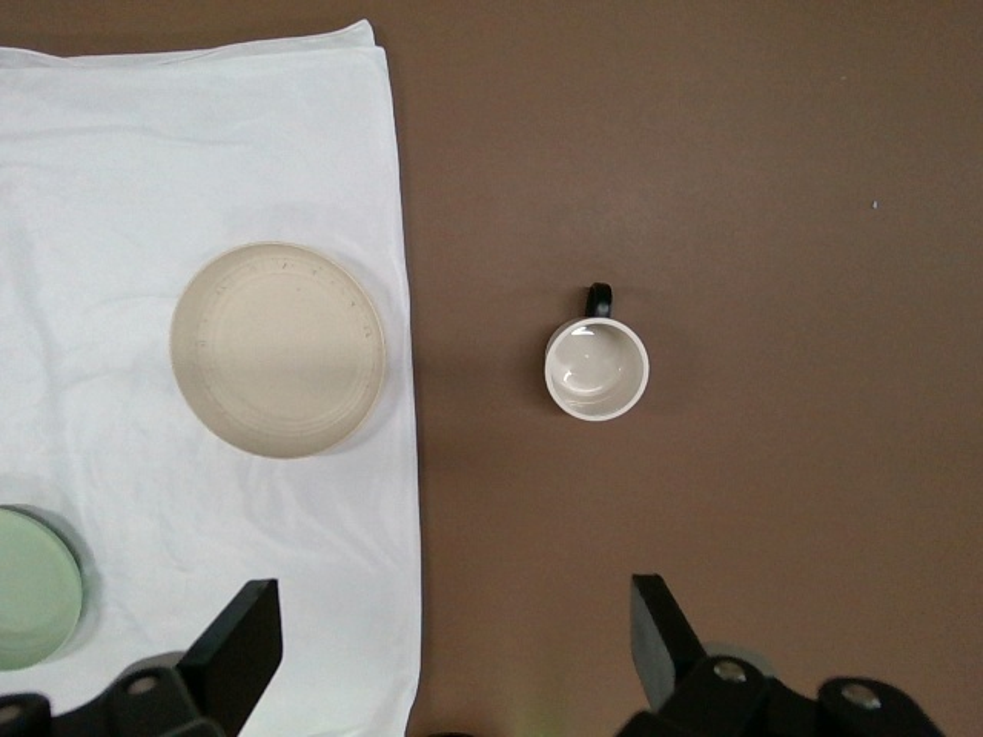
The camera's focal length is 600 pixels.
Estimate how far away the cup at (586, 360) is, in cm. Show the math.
Physical size ≈ 10.1 cm
Opposite edges: (548, 383), (634, 333)
Size in pixels = √((634 − 548)² + (383 − 333)²) = 99 px
Depth = focal length × physical size ÷ size in pixels = 600 × 10.1 ÷ 99 = 61.2 cm
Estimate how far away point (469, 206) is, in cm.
61.3
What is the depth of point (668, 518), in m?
0.654
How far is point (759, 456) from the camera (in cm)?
64.0
